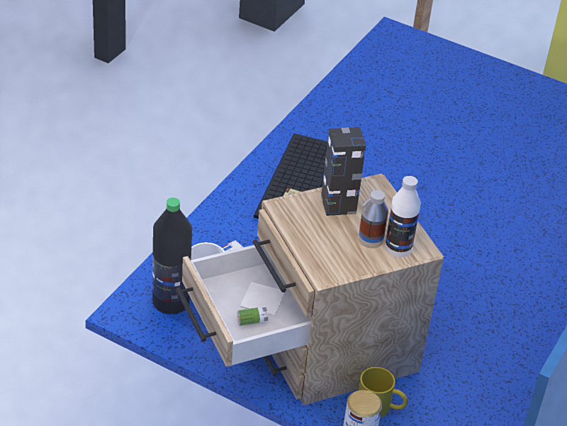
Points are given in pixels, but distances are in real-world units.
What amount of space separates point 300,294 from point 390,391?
12.51 inches

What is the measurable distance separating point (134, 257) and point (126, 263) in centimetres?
4.0

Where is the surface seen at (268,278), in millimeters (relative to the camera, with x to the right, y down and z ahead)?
(-32, 146, 2923)

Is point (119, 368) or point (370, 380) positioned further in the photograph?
point (119, 368)

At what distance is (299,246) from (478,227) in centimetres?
78.0

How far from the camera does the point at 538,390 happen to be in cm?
240.9

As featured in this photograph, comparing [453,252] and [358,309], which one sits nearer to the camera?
[358,309]

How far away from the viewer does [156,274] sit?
118.55 inches

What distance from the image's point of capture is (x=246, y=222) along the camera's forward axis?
3333mm

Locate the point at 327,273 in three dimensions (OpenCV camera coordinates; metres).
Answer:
(0.091, 0.125, 2.702)

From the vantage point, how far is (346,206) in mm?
2825

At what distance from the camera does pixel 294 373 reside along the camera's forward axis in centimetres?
287.0

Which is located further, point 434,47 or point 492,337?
point 434,47

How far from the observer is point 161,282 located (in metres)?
3.013

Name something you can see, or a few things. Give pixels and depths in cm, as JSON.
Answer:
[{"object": "bottle", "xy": [170, 258], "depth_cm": 295.5}]

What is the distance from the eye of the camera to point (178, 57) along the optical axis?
5.276m

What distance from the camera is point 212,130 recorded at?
16.208 ft

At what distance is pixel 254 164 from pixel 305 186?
166 mm
